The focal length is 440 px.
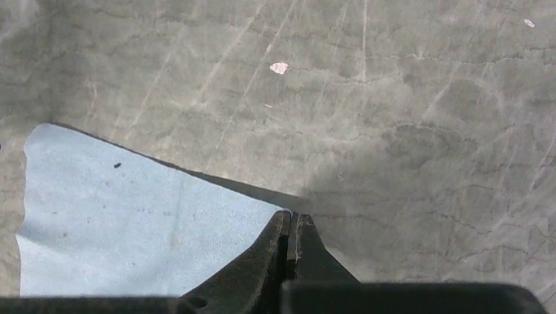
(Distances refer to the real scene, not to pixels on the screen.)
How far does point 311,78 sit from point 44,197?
0.410 feet

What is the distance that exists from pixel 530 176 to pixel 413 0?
0.06m

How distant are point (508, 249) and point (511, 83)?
52 millimetres

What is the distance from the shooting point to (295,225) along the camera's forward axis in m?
0.12

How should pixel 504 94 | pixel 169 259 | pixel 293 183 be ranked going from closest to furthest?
1. pixel 504 94
2. pixel 293 183
3. pixel 169 259

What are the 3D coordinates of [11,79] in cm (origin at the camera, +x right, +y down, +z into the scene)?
(-10.5, -3.1, 18.1)

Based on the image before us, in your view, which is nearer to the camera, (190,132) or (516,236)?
(516,236)

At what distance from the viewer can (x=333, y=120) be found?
14.3cm

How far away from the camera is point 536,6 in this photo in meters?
0.12

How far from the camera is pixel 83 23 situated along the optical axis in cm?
16.5

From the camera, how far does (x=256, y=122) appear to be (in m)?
0.15

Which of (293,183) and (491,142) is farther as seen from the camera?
(293,183)

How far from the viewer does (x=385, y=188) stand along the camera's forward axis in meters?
0.14

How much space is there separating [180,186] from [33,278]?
0.09 meters

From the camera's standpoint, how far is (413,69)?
0.13 meters

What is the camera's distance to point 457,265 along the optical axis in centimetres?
14.0

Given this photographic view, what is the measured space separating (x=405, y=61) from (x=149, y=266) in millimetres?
126

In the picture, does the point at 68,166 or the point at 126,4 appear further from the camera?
the point at 68,166

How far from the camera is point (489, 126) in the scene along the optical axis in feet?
0.42

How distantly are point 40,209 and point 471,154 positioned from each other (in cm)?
17.2

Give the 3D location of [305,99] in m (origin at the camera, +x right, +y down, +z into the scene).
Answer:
(0.009, -0.019, 0.144)

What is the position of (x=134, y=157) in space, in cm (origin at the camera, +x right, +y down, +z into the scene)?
(-5.4, 0.0, 17.0)

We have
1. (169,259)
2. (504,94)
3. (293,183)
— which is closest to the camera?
(504,94)
